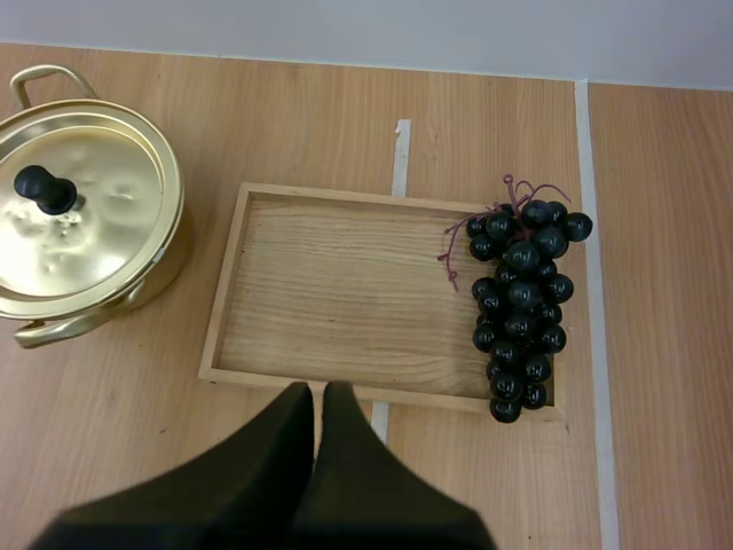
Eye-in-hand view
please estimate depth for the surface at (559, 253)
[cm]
30.4 centimeters

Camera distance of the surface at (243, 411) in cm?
33.4 centimeters

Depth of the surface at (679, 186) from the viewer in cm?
38.3 centimeters

